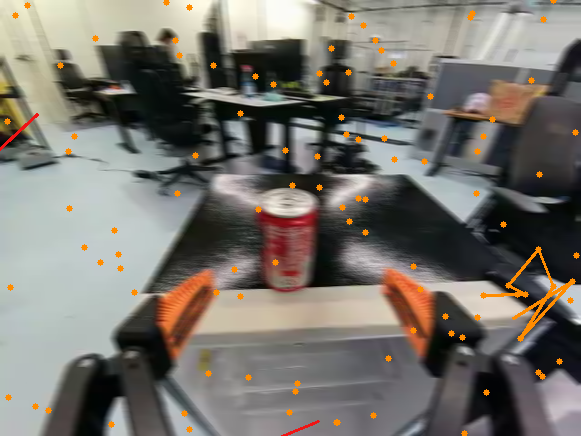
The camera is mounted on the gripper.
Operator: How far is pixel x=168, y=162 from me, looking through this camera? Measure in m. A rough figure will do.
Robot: 2.8 metres
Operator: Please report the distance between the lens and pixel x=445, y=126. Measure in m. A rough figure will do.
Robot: 2.8 metres
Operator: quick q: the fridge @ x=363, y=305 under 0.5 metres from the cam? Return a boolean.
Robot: true
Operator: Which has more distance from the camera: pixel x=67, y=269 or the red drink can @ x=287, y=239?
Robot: pixel x=67, y=269
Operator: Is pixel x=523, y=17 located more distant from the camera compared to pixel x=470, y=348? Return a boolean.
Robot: true
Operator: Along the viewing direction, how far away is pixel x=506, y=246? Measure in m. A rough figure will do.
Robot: 1.0 metres
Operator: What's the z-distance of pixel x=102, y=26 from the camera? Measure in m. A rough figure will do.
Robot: 4.0 metres
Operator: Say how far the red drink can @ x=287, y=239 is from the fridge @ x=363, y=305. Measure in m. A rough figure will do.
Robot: 0.1 metres
